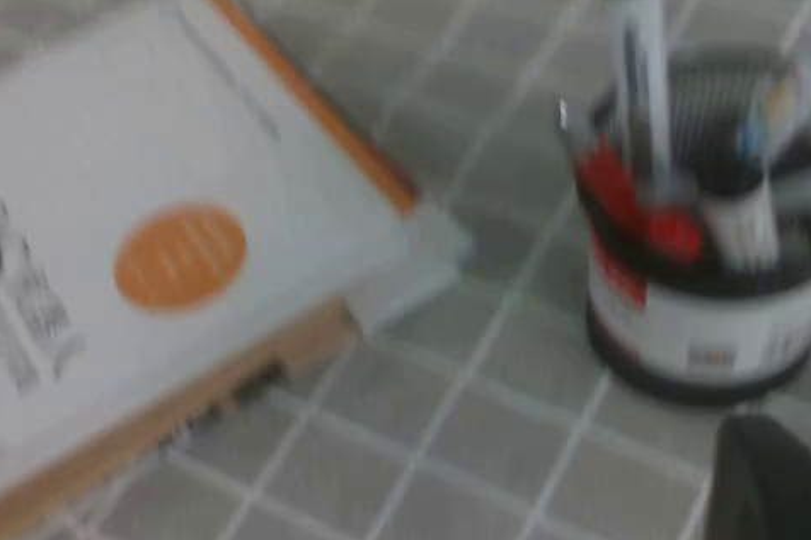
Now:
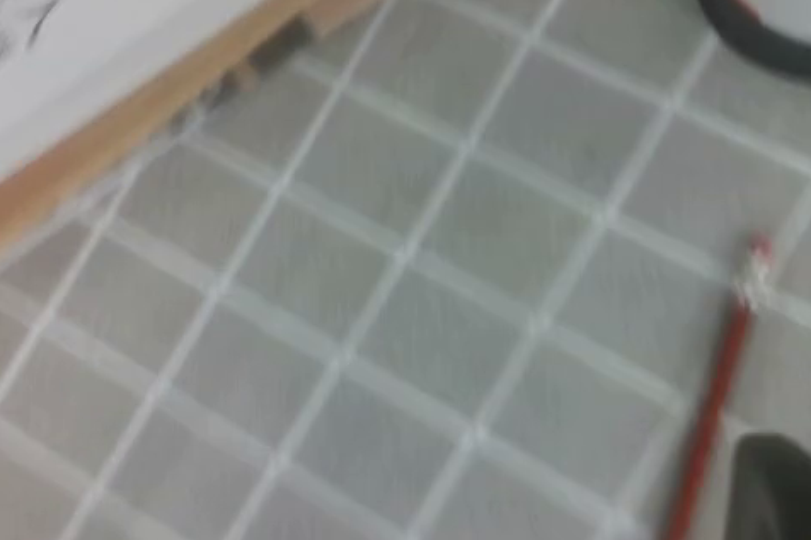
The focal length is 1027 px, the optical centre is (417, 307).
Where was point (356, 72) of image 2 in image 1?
[320, 403]
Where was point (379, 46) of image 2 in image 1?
[341, 383]
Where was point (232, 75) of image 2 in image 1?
[217, 406]
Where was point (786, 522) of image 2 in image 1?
on the gripper
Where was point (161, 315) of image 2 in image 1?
out of view
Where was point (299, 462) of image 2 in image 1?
out of view
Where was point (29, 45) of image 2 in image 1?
[51, 376]
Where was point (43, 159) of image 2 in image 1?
[45, 474]
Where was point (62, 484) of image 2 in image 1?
out of view
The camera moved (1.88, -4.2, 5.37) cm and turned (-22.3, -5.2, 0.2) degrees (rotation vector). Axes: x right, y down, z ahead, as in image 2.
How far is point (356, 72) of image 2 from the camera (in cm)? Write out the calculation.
In image 1: (320, 403)
Lens distortion: small
Without the rotation = (320, 403) rotated by (22.3, 5.2, -0.2) degrees = (412, -6)
Parallax in y = -6 - 72 = -78 px
Pixels from centre = -6 - 307 = -313 px
Depth = (focal length * move down - pixels from centre * move ahead) / parallax = (1027 * (-4.2) - (-313) * 5.37) / (-78) = (-4313.4 - (-1680.81)) / (-78) = -2632.59 / (-78) = 33.8 cm
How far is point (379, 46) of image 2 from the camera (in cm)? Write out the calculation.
In image 1: (341, 383)
Lens distortion: small
Without the rotation = (341, 383) rotated by (22.3, 5.2, -0.2) degrees = (434, -28)
Parallax in y = -28 - 46 = -74 px
Pixels from centre = -28 - 307 = -335 px
Depth = (focal length * move down - pixels from centre * move ahead) / parallax = (1027 * (-4.2) - (-335) * 5.37) / (-74) = (-4313.4 - (-1798.95)) / (-74) = -2514.45 / (-74) = 34.0 cm
